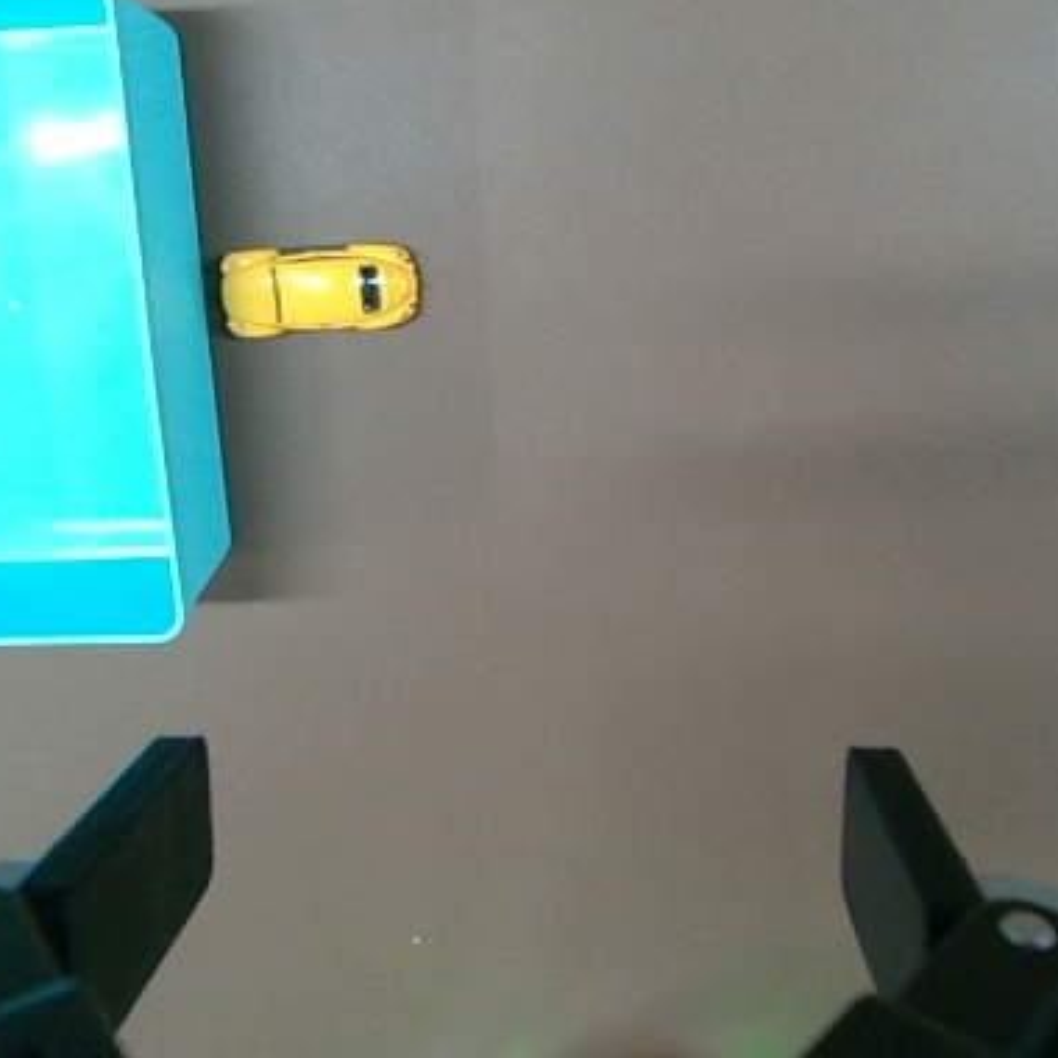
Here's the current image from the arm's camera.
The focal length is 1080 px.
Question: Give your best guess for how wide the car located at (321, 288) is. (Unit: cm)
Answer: 4.1 cm

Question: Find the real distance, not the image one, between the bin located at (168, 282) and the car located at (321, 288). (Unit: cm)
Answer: 7.6 cm

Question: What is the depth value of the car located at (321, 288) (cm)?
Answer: 56.8 cm

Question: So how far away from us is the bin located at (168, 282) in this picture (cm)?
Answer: 54.5 cm

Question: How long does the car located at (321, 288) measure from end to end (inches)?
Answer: 4.2 in

